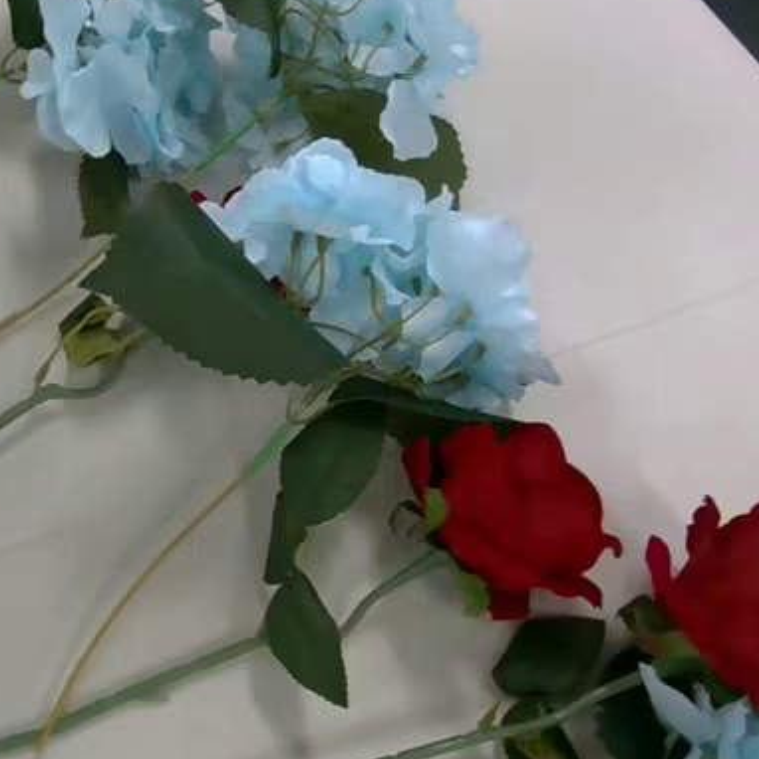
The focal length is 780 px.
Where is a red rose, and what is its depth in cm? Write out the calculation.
Position in the image: (519, 511)
Opposite edges: (476, 426), (551, 590)
Span in pixels = sqrt((551 - 476)^2 + (590 - 426)^2) = 180 px
Real span: about 6.8 cm
Depth = focal length * real span / span in pixels = 780 * 6.8 / 180 = 29.5 cm
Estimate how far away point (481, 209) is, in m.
0.428
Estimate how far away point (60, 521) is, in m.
0.363
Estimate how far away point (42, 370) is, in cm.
39.5
